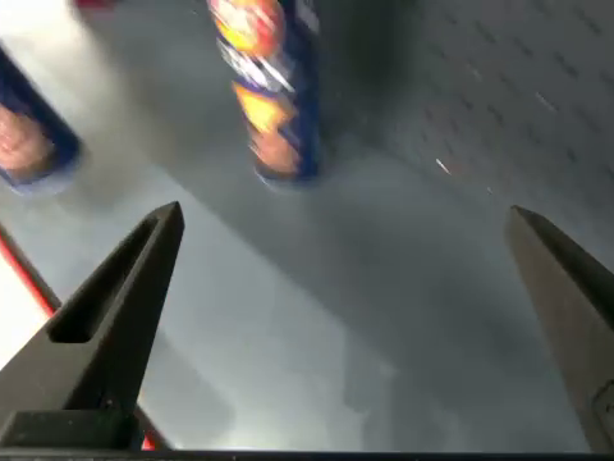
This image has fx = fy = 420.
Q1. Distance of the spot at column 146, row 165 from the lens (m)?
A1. 0.417 m, roughly.

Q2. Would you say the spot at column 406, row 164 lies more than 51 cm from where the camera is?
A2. no

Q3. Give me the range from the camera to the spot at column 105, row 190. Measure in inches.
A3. Its depth is about 15.9 in.

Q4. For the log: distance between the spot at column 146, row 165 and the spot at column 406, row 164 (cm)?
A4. That's roughly 25.2 cm.

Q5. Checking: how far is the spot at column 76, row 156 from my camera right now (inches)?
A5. I'd estimate 14.0 in.

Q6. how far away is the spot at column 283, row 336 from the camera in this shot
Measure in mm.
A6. The spot at column 283, row 336 sits about 314 mm away.

